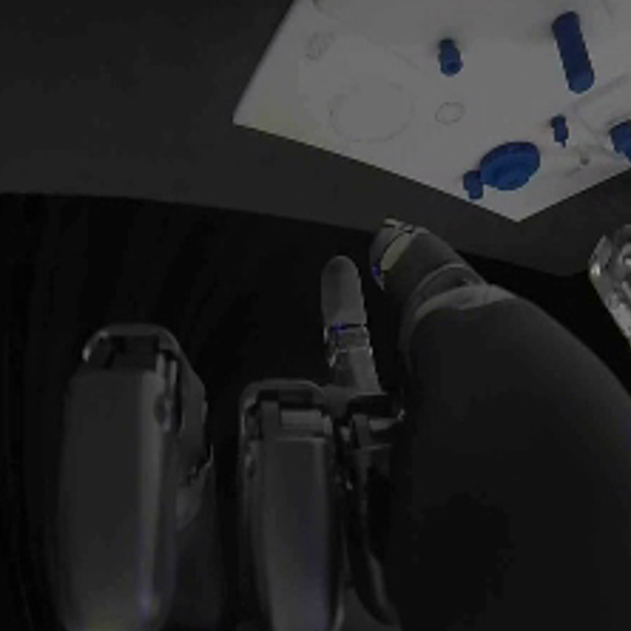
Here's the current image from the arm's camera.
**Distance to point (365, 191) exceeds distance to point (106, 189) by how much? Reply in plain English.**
Point (365, 191) sits 6.0 centimetres further back.

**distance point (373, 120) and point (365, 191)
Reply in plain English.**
11.1 centimetres

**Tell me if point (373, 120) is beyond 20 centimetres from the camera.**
Yes.

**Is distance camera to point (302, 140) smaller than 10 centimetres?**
No.

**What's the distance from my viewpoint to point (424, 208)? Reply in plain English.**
Depth: 43.6 centimetres.

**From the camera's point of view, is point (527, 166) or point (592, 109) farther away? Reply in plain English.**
Point (527, 166) is further away.

